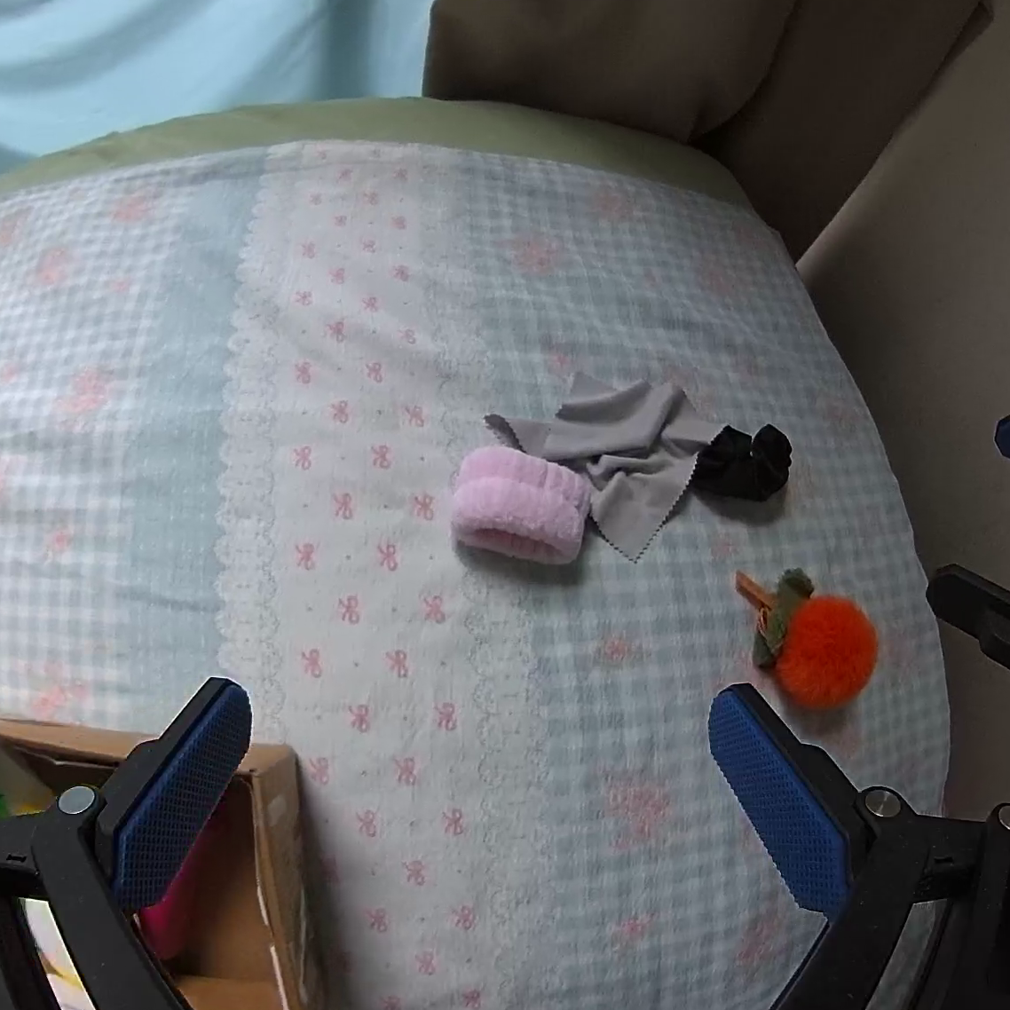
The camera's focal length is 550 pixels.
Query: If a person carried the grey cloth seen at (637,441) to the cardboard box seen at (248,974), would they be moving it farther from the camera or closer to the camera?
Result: closer
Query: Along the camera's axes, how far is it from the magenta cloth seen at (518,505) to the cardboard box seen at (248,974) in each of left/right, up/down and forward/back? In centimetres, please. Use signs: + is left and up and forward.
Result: [+15.1, -26.2, -7.7]
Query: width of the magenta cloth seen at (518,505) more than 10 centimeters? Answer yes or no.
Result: No.
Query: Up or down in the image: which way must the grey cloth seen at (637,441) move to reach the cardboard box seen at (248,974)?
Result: down
